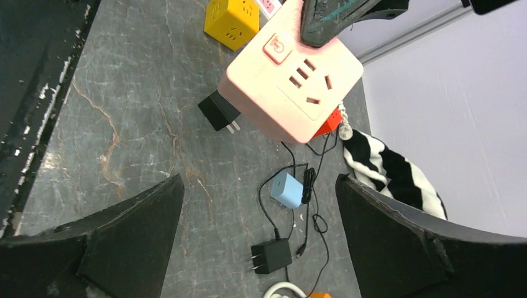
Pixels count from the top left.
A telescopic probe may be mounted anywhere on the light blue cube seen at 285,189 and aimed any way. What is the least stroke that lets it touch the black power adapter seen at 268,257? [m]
about 0.055 metres
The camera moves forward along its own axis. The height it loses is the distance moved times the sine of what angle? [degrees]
about 40 degrees
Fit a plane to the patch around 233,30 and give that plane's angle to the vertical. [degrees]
about 1 degree
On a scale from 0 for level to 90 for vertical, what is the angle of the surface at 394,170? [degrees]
about 80 degrees
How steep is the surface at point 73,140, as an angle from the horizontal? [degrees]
about 0 degrees
